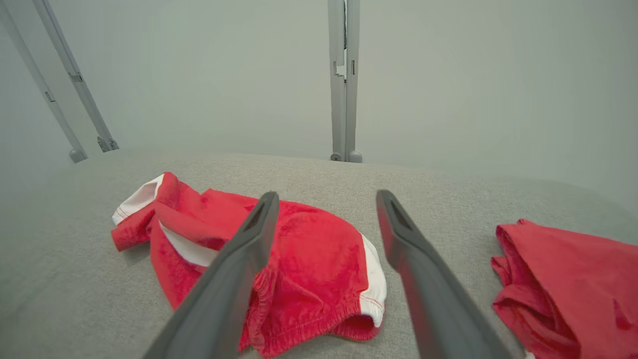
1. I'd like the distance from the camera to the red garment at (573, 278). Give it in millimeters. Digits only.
196
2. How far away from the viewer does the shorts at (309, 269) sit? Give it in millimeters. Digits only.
233
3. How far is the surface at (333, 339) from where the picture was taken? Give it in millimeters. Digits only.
198
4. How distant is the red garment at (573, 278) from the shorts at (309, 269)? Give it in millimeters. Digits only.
227
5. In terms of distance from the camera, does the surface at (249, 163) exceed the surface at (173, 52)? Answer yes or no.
No.
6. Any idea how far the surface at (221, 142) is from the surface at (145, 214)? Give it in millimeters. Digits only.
645
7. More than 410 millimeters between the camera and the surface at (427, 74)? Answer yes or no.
Yes.
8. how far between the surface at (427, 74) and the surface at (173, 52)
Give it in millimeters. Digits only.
744
